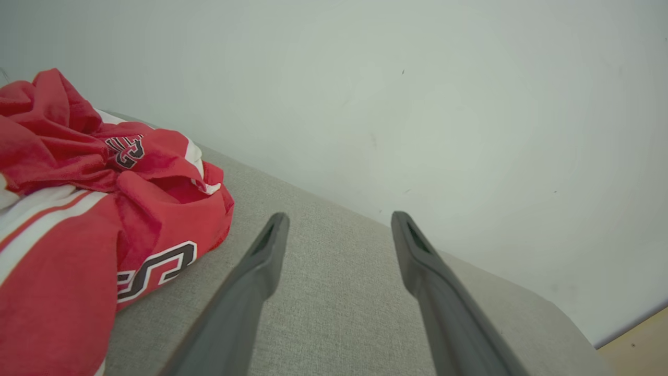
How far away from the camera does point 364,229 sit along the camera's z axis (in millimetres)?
411

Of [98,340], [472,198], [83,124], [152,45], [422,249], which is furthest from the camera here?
[472,198]

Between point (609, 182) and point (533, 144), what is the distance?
0.949 ft

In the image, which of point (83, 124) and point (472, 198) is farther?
point (472, 198)

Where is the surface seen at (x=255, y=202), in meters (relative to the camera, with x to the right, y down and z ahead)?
(-0.101, 0.004, 0.325)

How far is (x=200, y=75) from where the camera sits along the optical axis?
0.568 metres

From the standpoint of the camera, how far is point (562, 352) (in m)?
0.408

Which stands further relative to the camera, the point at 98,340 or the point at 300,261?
the point at 300,261

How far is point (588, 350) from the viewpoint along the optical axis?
476mm

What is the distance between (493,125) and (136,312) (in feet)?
2.428

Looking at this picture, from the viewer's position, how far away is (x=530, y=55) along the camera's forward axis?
1.798 ft

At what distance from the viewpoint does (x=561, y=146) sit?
64.5 cm

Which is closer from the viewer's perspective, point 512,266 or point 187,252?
point 187,252

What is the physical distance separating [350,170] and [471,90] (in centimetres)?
33.9

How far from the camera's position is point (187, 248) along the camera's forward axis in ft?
0.586

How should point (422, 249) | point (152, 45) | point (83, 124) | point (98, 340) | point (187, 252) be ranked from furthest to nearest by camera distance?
1. point (152, 45)
2. point (83, 124)
3. point (187, 252)
4. point (98, 340)
5. point (422, 249)

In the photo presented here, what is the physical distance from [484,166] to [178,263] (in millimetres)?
720

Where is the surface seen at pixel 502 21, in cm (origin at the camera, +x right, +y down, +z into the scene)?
(35.0, -37.6, 51.8)

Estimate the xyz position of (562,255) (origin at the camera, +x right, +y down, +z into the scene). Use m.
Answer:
(0.743, 0.183, 0.813)

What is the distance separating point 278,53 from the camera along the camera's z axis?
54.6cm

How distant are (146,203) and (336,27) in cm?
51.9

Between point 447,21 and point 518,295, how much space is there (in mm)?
584

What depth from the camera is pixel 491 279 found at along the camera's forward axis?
0.510 m
